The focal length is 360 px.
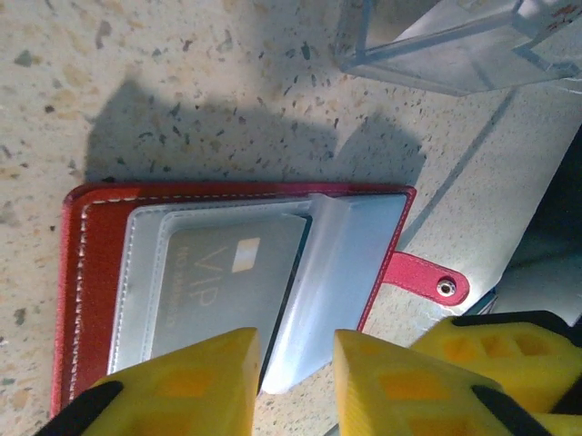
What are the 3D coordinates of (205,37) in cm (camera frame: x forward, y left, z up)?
(7.9, 1.9, 4.1)

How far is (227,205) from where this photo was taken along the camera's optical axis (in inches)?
3.69

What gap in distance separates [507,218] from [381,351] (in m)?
0.418

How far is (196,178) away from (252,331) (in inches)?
1.65

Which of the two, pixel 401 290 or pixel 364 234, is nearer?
pixel 364 234

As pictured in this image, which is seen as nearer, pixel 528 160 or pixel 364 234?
pixel 364 234

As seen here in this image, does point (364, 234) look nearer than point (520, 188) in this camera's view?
Yes

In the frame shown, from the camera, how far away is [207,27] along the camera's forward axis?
79 millimetres

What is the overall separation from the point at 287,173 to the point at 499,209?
1.089ft

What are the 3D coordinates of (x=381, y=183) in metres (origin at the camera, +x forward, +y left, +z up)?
(0.165, -0.042, 0.016)

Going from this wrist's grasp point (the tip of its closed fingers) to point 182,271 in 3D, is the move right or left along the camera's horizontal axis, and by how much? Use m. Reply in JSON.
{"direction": "left", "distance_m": 0.029}

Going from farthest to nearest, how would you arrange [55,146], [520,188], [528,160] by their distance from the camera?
[520,188] > [528,160] > [55,146]

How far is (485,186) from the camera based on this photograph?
11.48 inches

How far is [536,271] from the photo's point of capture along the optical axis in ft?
1.944

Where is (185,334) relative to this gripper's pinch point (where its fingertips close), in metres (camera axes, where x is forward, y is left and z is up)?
(0.008, 0.031, 0.001)

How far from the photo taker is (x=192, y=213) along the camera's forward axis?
0.278 ft

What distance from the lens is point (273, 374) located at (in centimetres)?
15.4

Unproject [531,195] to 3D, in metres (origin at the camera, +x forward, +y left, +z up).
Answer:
(0.468, -0.321, 0.029)

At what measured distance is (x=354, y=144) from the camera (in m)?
0.137

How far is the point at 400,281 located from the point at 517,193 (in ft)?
0.950

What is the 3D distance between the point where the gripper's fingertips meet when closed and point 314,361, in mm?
92

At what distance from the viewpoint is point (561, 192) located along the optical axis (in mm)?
551

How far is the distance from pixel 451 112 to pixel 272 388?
16.4cm

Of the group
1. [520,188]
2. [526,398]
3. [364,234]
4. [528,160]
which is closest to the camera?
[526,398]

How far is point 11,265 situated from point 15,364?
0.027 m

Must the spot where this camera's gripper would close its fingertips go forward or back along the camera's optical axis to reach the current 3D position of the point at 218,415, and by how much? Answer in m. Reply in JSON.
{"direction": "back", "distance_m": 0.038}

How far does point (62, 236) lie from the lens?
7.1 centimetres
